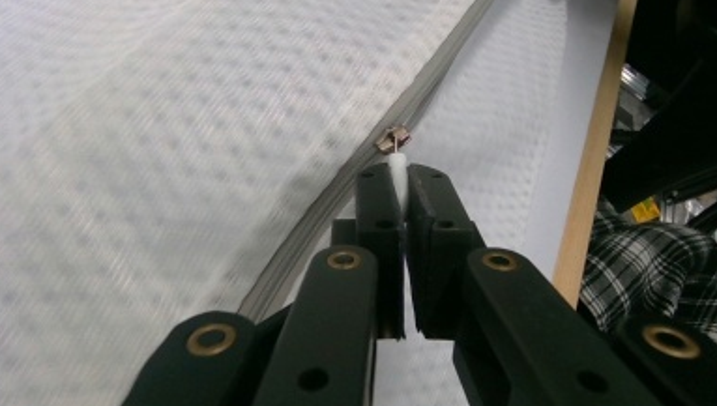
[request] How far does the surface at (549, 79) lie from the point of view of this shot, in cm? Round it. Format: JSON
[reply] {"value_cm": 23}
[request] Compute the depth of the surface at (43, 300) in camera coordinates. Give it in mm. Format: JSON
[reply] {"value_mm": 109}
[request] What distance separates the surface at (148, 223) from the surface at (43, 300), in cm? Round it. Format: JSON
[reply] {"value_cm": 3}
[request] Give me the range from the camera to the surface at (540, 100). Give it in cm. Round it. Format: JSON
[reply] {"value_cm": 22}
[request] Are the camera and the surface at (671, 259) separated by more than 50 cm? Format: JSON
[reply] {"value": false}
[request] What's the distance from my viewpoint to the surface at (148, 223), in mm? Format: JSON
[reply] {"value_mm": 126}
